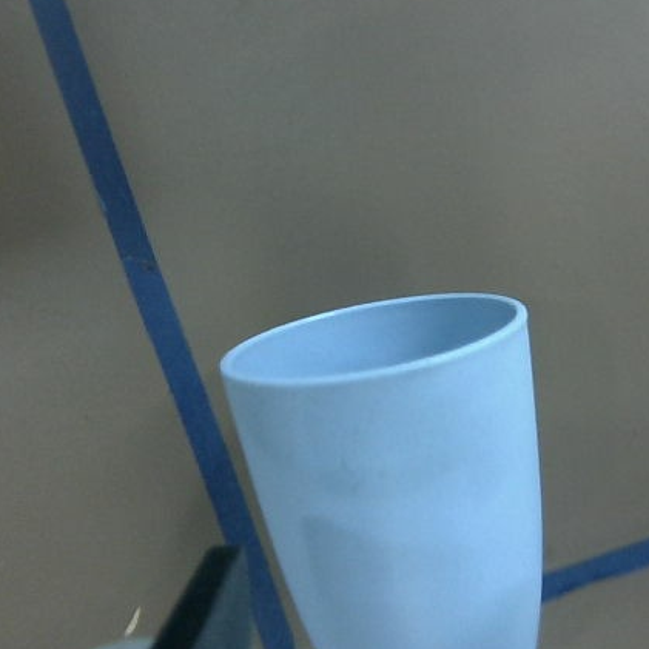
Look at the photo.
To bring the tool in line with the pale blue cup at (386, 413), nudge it left.
